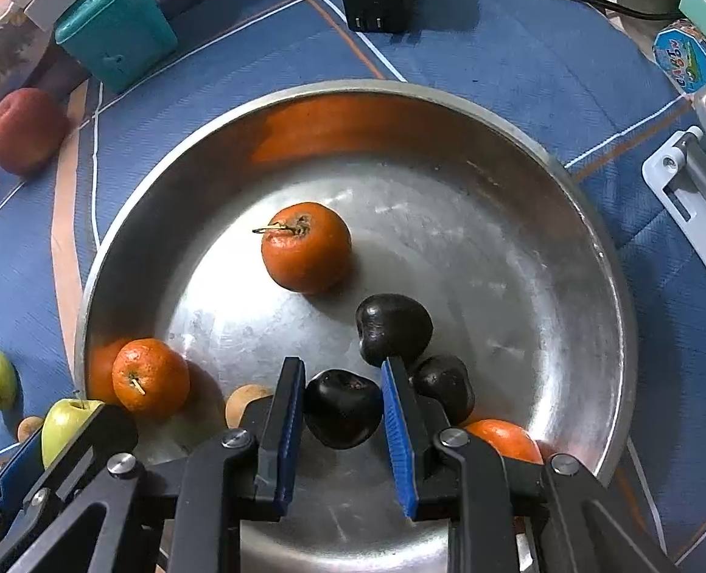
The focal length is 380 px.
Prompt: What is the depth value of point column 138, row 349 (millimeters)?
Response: 140 mm

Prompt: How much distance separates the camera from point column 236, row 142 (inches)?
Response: 6.3 in

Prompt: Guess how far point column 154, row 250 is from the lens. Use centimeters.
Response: 16.4 cm

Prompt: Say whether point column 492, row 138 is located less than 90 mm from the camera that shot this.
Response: no

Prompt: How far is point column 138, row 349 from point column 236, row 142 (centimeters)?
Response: 10.5 cm

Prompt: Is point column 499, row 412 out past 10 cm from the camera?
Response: yes

